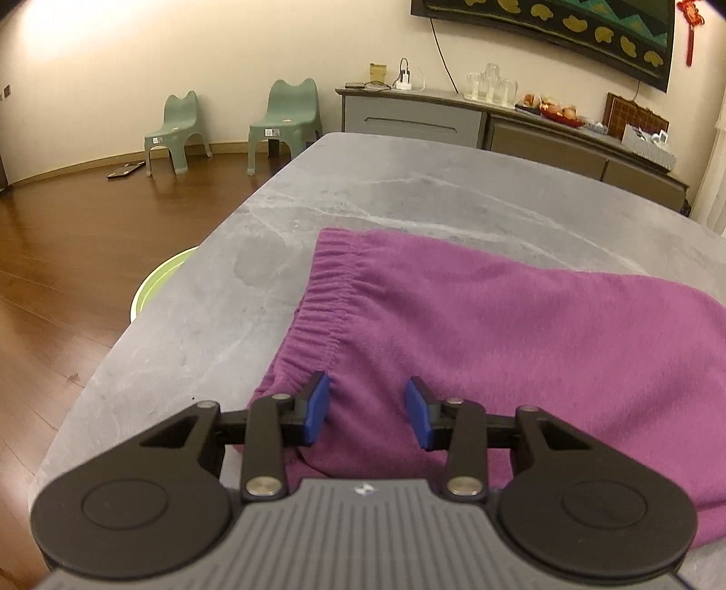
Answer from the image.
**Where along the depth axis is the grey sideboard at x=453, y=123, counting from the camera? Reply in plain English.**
Along the camera's viewing axis, the grey sideboard at x=453, y=123 is 1228 mm out.

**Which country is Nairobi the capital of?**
Nairobi is the capital of Kenya.

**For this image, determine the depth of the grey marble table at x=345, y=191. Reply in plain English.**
The scene depth at the grey marble table at x=345, y=191 is 360 mm.

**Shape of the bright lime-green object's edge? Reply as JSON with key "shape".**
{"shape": "curved"}

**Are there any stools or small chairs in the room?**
Yes, there are two small green ones near the wall.

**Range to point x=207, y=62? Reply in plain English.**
Point x=207, y=62 is at a depth of 1473 mm.

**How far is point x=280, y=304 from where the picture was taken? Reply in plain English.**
Point x=280, y=304 sits 225 mm from the camera.

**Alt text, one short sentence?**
A robot gripper faces a purple garment with a ribbed edge lying on a grey table.

